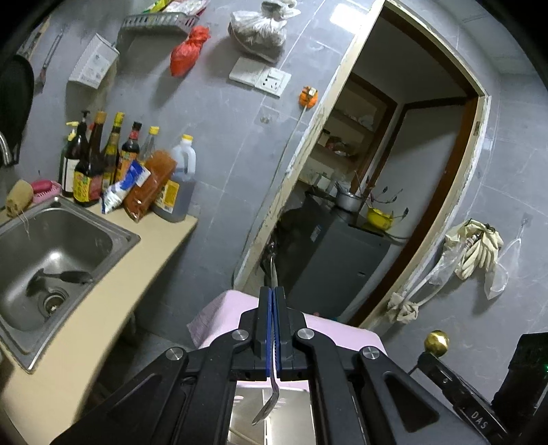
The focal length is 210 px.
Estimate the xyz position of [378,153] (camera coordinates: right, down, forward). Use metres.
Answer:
(1.010, -0.794, 1.679)

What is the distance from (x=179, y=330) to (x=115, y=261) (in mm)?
716

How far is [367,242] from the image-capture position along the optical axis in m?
1.163

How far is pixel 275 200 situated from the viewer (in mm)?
672

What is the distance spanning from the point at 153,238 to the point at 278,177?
40.5 cm

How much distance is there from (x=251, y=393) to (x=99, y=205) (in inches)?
24.25

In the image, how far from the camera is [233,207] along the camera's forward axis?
67.0cm

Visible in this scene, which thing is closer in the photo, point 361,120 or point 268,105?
point 268,105

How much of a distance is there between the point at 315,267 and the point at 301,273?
0.093 m

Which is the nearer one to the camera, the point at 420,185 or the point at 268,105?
the point at 268,105

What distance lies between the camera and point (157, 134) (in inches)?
20.94

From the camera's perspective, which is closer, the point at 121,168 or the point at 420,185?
the point at 121,168

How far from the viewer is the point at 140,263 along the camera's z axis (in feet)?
1.259

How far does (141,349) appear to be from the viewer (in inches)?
32.32

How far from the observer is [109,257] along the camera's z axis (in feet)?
1.131

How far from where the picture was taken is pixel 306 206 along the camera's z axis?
147.4 cm

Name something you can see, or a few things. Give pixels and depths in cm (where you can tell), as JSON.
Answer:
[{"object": "wall tiles", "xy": [219, 137], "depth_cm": 57.1}, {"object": "sink", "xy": [45, 246]}, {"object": "smooth beige counter", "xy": [103, 308], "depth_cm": 25.1}]

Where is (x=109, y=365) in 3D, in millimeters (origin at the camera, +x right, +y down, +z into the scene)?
(-754, 594, 633)
